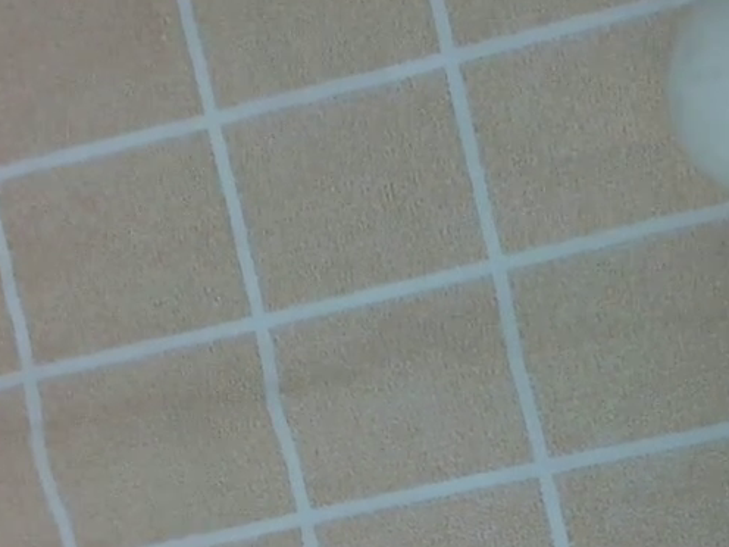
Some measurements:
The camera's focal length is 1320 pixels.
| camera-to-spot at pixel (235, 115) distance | 26.1cm |
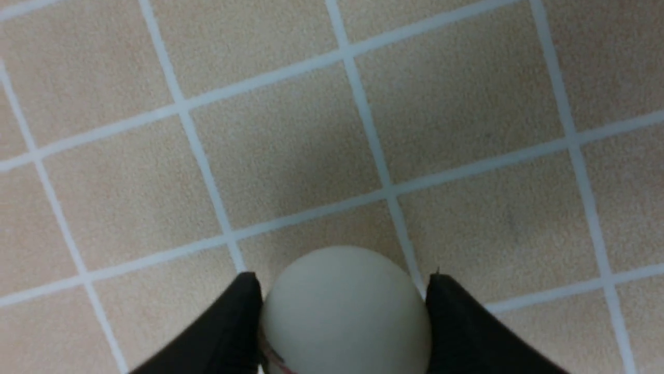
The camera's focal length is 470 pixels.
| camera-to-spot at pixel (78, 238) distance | 13.9cm |
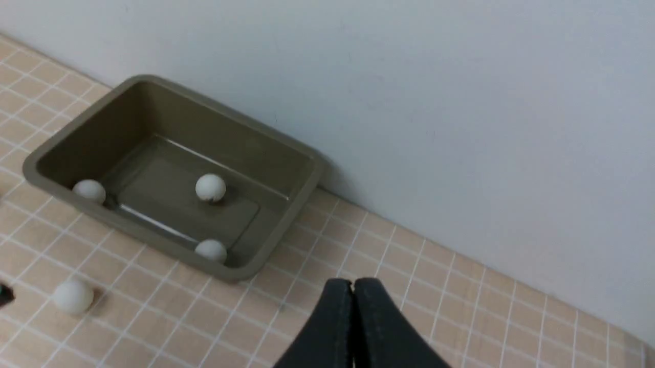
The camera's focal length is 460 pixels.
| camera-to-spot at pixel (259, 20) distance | 53.1cm |
